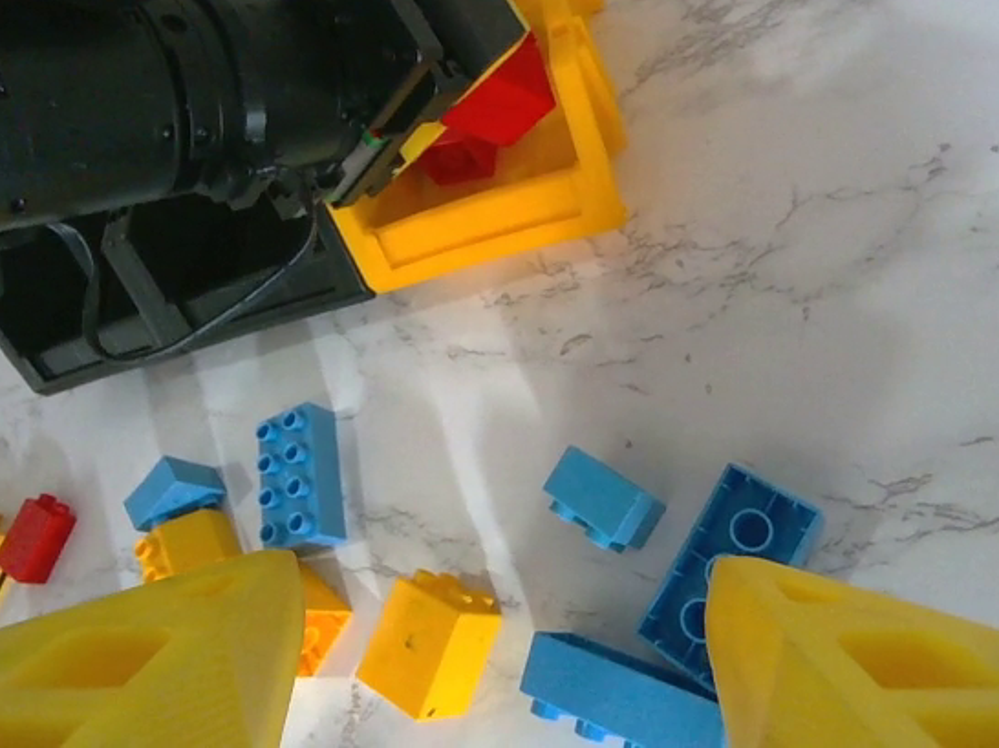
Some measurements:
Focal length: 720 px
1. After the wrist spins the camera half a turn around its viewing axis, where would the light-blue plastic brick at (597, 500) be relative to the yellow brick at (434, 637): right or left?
left
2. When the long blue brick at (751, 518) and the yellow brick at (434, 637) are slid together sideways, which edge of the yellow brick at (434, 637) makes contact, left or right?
right
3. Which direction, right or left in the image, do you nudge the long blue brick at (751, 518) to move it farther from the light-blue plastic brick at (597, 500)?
right
